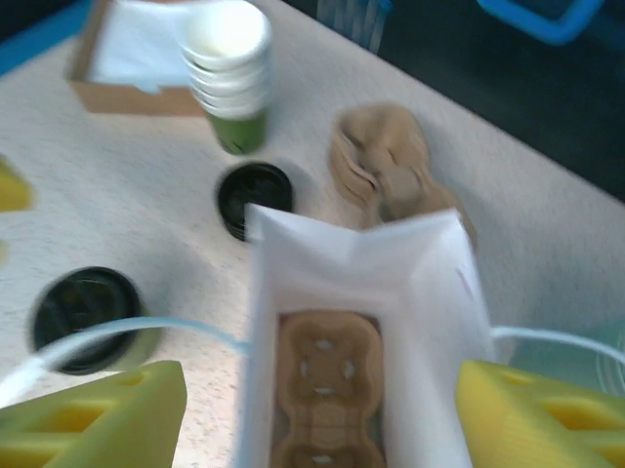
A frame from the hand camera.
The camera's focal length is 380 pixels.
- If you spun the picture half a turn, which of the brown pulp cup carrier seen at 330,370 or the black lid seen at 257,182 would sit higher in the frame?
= the brown pulp cup carrier
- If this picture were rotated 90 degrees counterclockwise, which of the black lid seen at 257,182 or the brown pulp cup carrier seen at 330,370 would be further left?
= the black lid
